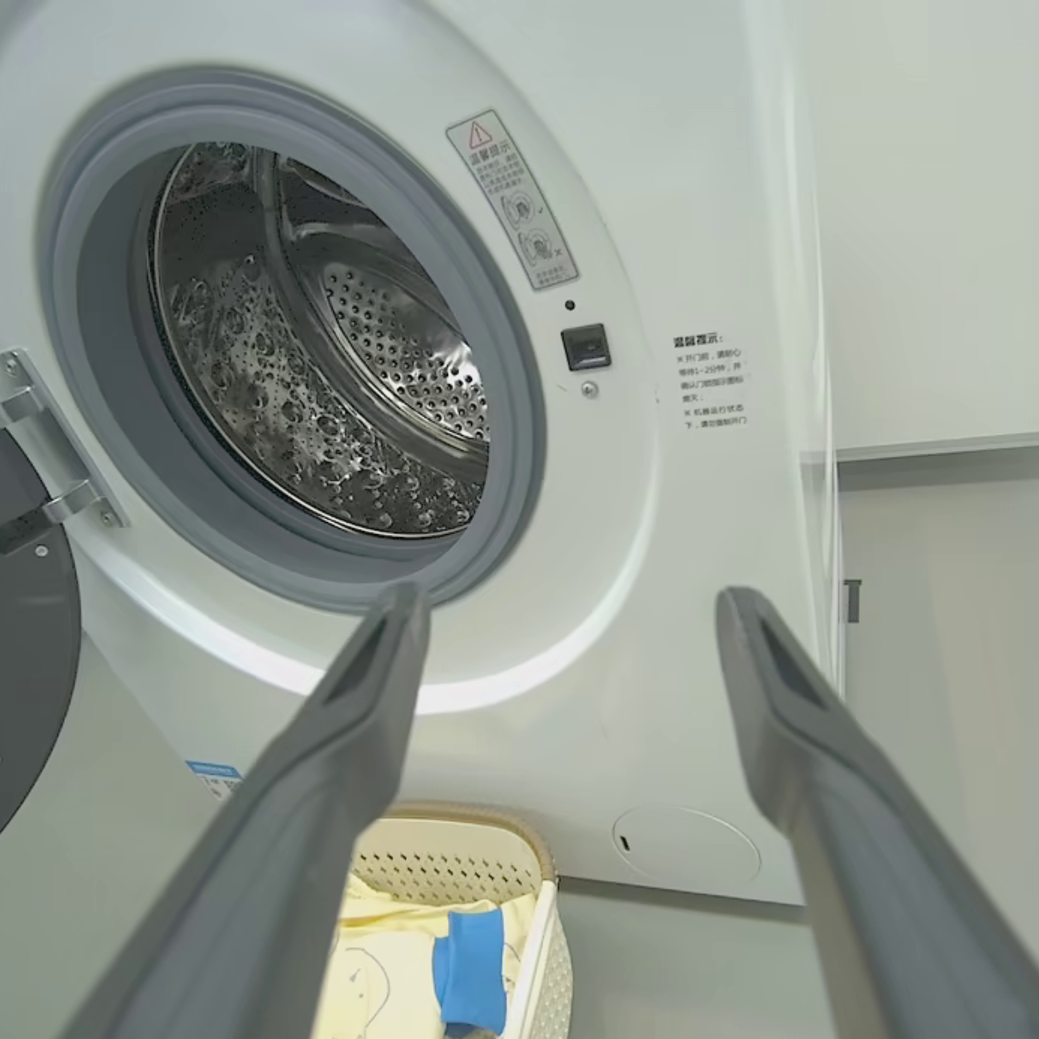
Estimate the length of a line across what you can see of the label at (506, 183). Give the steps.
Actual size ≈ 7.5 cm
Edges: (469, 119), (563, 283)
Size in the image = √((563 - 469)² + (283 - 119)²) = 189 px
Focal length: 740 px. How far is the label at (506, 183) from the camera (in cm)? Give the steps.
Depth = focal length × actual size / size in the image = 740 × 7.5 / 189 = 29.4 cm
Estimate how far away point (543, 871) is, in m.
0.46
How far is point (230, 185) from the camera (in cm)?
62.2
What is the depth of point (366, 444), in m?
0.75
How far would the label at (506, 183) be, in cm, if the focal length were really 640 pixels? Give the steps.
Depth = focal length × actual size / size in the image = 640 × 7.5 / 189 = 25.4 cm
